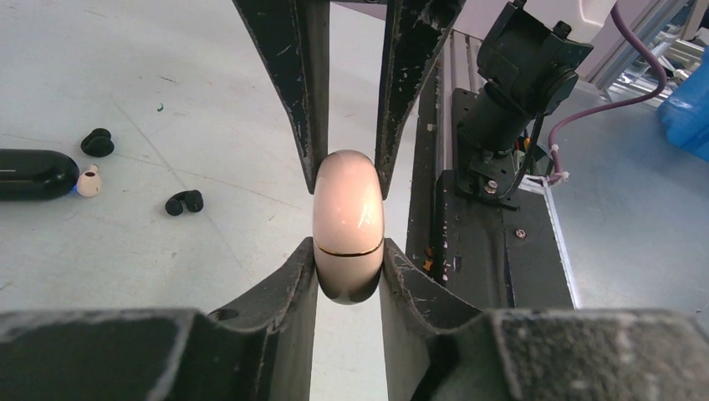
**To bring the black case seen at (x=29, y=175) to the pinkish charging case seen at (x=349, y=213), should the robot move it toward the left or the right side of the image?**
Right.

**How must the black case seen at (x=29, y=175) translate in the camera frame (left/right, up/down, forward/back) to arrive where the white earbud seen at (x=87, y=180) is?**
Right: 2.6 cm; down: 0.3 cm; forward: 1.6 cm.

**Camera-relative depth: does the white earbud move closer or farther to get to the pinkish charging case seen at (x=349, y=213)?**
Closer.

**Does the pinkish charging case seen at (x=349, y=213) measure under 1 cm across? Return a boolean.**
False

